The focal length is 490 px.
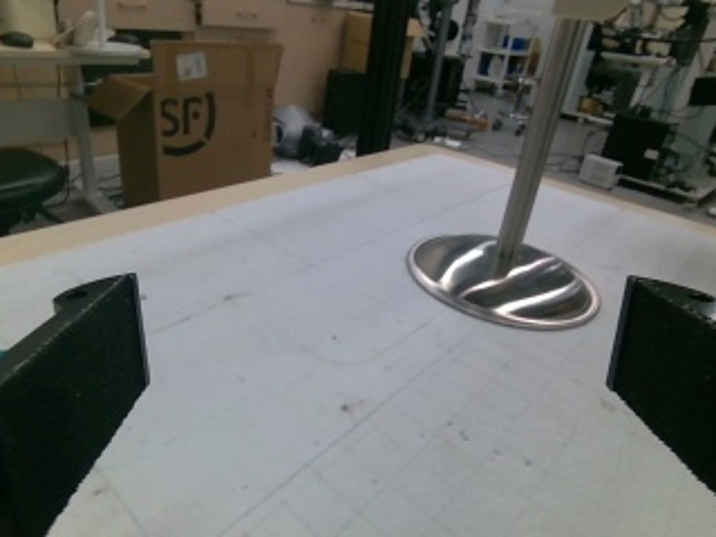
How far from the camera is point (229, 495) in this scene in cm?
19.3

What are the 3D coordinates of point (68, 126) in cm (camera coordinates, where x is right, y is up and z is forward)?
(-109.3, 53.6, 176.0)

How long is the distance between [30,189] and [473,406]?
3.513 ft

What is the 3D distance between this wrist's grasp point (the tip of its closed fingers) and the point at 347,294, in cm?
23.1

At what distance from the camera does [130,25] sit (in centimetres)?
236.9

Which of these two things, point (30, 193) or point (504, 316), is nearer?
point (504, 316)

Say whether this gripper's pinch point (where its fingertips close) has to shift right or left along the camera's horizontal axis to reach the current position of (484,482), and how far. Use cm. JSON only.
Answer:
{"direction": "right", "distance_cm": 5.3}

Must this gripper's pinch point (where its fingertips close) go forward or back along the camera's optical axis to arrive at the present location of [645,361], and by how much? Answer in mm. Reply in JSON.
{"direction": "back", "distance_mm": 25}

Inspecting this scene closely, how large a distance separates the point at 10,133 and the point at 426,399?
6.398 feet

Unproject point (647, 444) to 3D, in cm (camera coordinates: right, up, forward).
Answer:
(14.6, -8.9, 25.3)

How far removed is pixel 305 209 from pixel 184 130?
4.493ft

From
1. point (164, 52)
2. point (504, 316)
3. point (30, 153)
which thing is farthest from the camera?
point (164, 52)

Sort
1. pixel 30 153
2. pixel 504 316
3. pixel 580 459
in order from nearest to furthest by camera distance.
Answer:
pixel 580 459 < pixel 504 316 < pixel 30 153

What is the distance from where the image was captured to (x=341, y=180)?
22.08 inches

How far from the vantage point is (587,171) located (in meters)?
3.22

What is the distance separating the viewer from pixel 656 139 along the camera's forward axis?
3007 mm

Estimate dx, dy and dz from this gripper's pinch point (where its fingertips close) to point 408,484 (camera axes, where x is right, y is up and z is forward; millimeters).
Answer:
(19, -86, 97)

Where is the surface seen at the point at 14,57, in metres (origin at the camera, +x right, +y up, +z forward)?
(-0.871, 0.537, 1.172)

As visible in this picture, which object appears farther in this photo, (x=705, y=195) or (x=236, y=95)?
(x=705, y=195)

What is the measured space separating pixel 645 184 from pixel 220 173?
8.655ft

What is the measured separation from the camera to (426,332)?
314mm

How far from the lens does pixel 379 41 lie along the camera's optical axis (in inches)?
55.83

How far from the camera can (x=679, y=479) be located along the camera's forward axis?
9.25 inches

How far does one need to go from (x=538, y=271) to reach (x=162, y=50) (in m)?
1.47

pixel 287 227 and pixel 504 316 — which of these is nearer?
pixel 504 316

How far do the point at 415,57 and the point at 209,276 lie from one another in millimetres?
4037

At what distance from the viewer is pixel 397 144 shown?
3.52m
